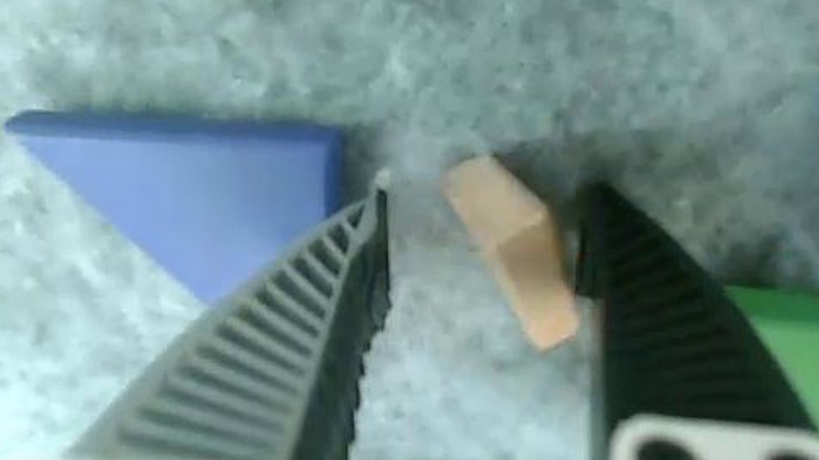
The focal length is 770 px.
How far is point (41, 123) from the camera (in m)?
0.122
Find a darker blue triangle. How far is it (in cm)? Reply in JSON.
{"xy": [196, 186], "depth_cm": 12.1}
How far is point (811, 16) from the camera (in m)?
0.108
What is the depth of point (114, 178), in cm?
12.2
